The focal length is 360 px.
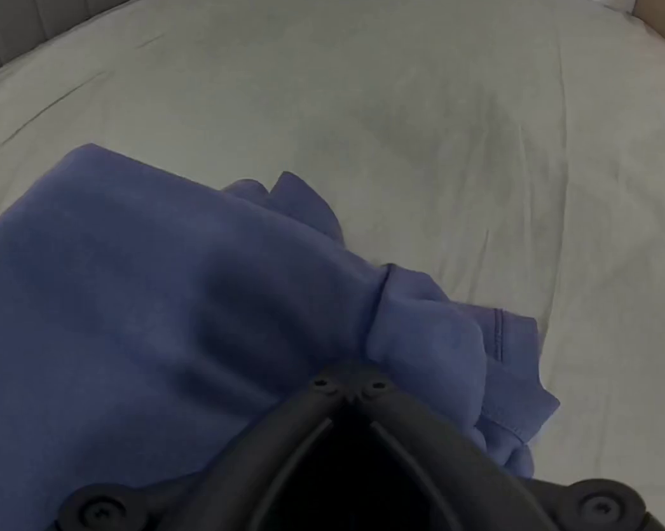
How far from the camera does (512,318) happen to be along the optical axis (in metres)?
0.12

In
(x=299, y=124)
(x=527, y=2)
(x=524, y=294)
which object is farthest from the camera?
(x=527, y=2)

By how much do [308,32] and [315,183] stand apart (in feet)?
0.86

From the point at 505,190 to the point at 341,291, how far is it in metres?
0.12

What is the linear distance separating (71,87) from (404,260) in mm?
422

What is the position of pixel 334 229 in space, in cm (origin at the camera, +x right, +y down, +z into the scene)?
(0.1, -1.6, 15.9)

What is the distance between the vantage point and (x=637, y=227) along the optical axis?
0.507 ft

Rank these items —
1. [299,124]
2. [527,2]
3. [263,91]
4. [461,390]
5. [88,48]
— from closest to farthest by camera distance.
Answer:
1. [461,390]
2. [299,124]
3. [263,91]
4. [88,48]
5. [527,2]

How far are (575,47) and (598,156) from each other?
27.2 cm

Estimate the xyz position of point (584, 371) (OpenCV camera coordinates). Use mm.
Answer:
(96, 45, 116)

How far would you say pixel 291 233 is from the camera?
0.403ft

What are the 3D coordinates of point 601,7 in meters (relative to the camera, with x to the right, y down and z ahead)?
(0.671, -0.615, 0.566)

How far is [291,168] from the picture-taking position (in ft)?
0.64

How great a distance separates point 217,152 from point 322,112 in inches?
3.00

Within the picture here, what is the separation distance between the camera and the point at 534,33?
34.8 centimetres

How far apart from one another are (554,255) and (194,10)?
628 millimetres

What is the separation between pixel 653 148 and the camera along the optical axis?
0.645 feet

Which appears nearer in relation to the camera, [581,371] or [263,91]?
[581,371]

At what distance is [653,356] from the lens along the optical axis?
113 mm

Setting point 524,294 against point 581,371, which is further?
point 524,294

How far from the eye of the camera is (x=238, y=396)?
10.8cm

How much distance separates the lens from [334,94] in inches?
9.64

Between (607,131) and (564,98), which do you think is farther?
(564,98)
